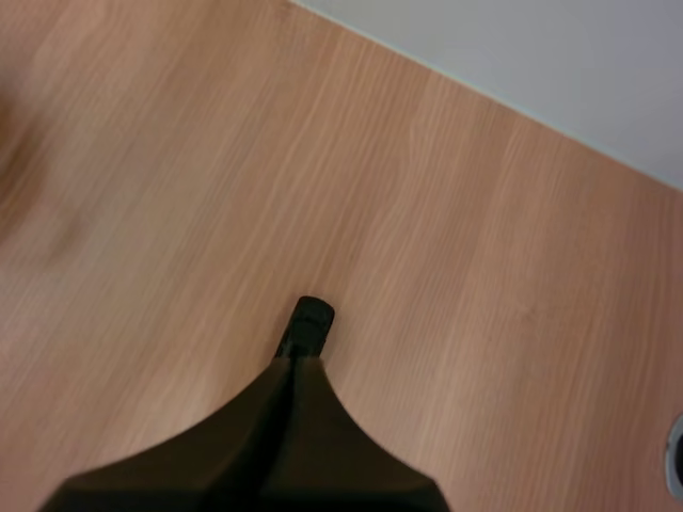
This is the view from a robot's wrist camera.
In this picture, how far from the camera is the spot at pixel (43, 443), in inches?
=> 9.7 in, roughly.
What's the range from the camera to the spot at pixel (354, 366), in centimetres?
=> Somewhere near 29.1 cm.
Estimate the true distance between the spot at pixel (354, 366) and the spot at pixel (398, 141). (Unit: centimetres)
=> That's roughly 17.8 cm.
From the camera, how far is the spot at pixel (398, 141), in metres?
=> Depth: 0.329 m.
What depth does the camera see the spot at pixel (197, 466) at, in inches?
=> 2.2 in.
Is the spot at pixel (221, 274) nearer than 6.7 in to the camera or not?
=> no
